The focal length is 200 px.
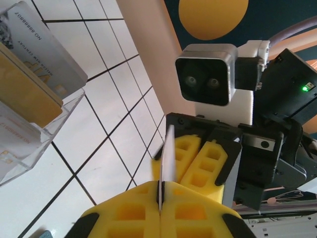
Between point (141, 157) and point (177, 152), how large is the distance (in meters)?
0.30

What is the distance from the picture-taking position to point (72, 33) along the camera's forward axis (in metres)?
0.33

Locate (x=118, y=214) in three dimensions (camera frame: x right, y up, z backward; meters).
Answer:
(-0.014, -0.033, -0.069)

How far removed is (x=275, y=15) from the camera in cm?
51.5

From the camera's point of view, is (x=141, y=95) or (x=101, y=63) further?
(x=141, y=95)

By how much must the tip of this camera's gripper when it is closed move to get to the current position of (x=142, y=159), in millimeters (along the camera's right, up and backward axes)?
(-34, -55, -346)

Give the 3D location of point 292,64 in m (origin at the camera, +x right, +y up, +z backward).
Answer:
(0.130, 0.053, -0.187)

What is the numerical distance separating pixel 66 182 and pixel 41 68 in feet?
0.47

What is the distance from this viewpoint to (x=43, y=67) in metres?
0.19

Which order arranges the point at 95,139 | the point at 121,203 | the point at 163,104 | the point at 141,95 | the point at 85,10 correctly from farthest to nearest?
the point at 163,104 > the point at 141,95 > the point at 85,10 > the point at 95,139 > the point at 121,203

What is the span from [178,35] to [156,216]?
594mm

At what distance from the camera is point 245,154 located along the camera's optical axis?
168 millimetres

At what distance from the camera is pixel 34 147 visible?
0.18m

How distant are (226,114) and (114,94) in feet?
0.92

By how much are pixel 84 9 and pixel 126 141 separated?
0.27m

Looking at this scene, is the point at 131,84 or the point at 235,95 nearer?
the point at 235,95

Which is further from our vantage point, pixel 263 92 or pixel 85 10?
pixel 85 10

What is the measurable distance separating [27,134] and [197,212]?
0.546ft

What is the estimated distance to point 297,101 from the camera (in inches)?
7.62

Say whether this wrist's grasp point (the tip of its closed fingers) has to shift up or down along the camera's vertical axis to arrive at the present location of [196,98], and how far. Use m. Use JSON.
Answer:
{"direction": "up", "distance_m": 0.052}

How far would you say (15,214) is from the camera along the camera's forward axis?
19.0 centimetres

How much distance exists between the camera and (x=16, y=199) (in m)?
0.20

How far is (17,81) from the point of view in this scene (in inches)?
6.52

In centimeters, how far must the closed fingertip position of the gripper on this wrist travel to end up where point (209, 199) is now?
2.8

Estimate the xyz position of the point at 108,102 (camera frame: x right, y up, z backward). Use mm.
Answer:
(-94, 34, -376)

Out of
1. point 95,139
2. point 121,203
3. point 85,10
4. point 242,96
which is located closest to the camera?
point 121,203

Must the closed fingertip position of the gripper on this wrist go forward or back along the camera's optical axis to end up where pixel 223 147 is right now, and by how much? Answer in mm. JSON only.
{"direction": "forward", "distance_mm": 49}
